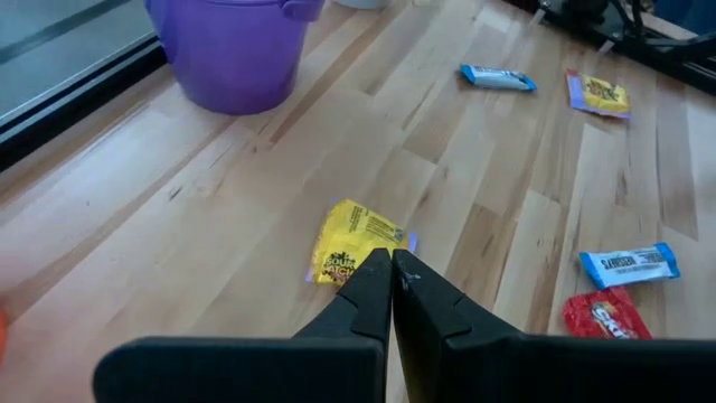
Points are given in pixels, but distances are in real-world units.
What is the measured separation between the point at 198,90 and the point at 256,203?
0.113 meters

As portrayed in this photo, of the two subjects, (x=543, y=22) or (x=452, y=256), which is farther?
(x=543, y=22)

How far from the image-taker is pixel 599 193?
36.7 centimetres

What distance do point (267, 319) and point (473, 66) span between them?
0.360m

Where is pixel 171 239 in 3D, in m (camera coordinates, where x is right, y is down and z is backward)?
(-0.135, 0.024, -0.257)

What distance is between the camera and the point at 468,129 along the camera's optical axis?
0.380 meters

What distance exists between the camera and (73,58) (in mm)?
1433

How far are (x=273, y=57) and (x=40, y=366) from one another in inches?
9.82

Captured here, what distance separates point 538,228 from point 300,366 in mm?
337

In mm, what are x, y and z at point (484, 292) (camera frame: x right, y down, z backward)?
(97, 69, -282)

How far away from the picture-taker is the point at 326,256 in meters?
0.251

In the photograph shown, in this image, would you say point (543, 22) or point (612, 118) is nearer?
point (612, 118)

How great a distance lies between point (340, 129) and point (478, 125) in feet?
0.494

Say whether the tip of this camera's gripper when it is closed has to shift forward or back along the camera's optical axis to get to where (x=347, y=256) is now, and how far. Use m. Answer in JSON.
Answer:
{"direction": "forward", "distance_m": 0.142}

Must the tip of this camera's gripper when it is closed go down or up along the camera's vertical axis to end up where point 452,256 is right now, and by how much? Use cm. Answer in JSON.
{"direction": "down", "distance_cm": 2.3}

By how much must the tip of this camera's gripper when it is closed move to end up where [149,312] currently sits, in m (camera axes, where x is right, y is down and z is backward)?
(-0.145, 0.050, -0.119)

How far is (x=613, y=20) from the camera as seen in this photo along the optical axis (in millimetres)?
535

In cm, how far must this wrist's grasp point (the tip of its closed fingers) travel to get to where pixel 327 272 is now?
14.0

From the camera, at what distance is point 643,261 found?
1.020 ft

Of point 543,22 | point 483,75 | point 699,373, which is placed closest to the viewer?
point 699,373

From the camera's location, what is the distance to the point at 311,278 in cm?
26.2

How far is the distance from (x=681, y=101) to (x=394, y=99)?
1.393ft

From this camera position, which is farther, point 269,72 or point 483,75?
point 483,75

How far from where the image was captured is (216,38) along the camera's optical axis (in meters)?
0.253

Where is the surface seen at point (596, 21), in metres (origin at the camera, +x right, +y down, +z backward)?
(0.346, -0.268, -0.525)

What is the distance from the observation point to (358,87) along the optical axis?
14.99 inches

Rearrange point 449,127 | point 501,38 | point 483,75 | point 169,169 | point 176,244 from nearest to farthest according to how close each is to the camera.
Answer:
point 176,244
point 169,169
point 449,127
point 483,75
point 501,38
